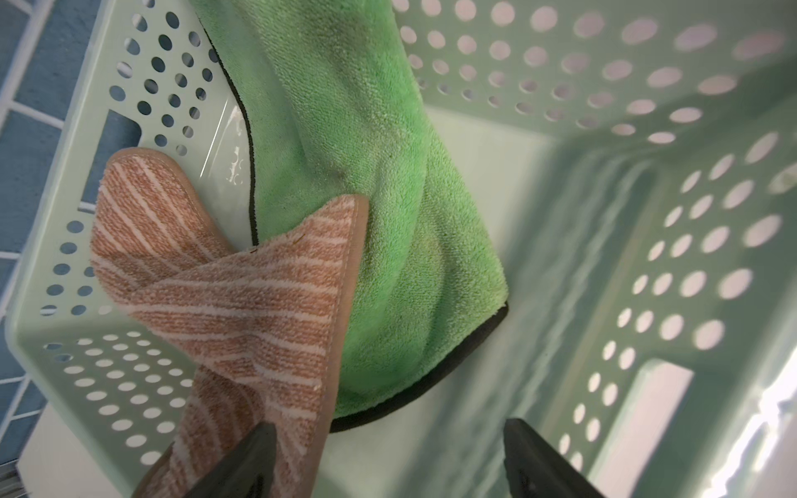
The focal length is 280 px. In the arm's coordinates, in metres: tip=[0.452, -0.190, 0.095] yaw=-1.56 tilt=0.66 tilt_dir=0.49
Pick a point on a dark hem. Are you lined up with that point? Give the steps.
Dark hem: at (455, 358)
Going straight down, the gripper lands at: (429, 370)
Error right in the picture ≈ 0.013 m
Error up in the picture ≈ 0.007 m
Picture right, in the arm's axes = (cos(yaw), sin(yaw)) = (cos(-1.56), sin(-1.56)) = (0.011, -1.000)
Picture up, in the arm's axes = (-sin(yaw), cos(yaw)) = (1.000, 0.011)
Move = error right · picture right + error up · picture up = 0.013 · (0.011, -1.000) + 0.007 · (1.000, 0.011) = (0.007, -0.013) m
Goal = tip + move = (0.452, -0.190) + (0.007, -0.013) = (0.459, -0.203) m
Length of the move = √(0.007² + (-0.013)²) = 0.015 m
Lined up (within 0.02 m)? 0.015 < 0.02, so yes
